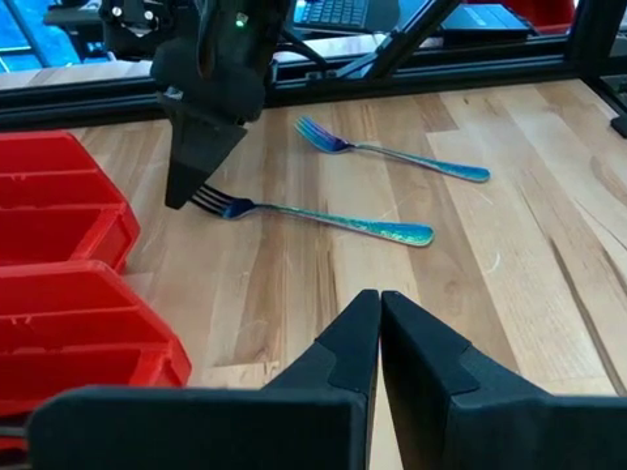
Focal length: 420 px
Of point (x=204, y=282) and the tines @ (x=212, y=200), the camera is closer to point (x=204, y=282).
Measured from the camera, point (x=146, y=157) sits behind point (x=318, y=234) by 10.4 cm.
Measured in 3D, the distance from point (x=146, y=157) to the tines @ (x=212, y=200) is 11.3 cm.
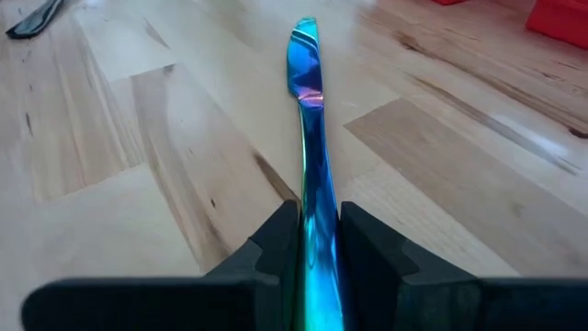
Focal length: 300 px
Of the knife @ (x=308, y=119) and point (x=455, y=270), the camera is closer to point (x=455, y=270).
Measured from the camera, point (x=522, y=13) sits behind point (x=559, y=38) by 3.4 cm.
Measured in 3D, the distance from point (x=480, y=142) to point (x=455, y=270) is 10.1 cm.
